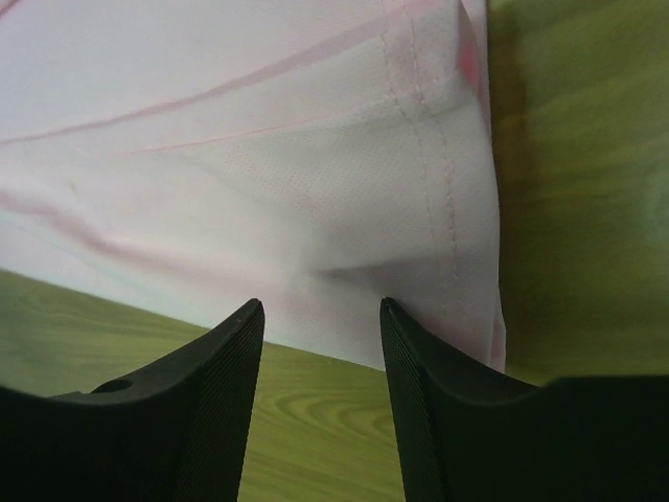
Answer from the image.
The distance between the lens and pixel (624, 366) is 11.4 centimetres.
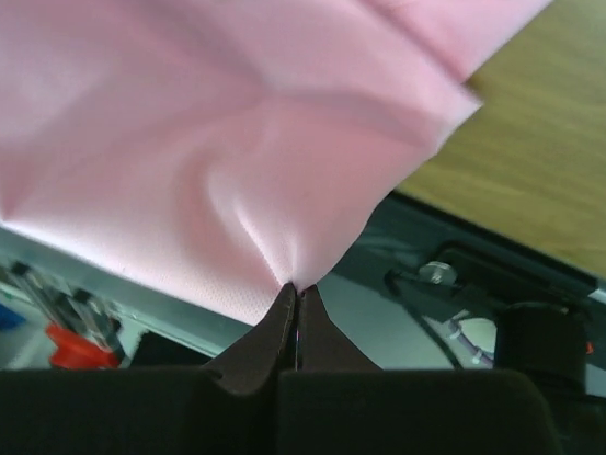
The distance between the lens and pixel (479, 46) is 20.1 centimetres.
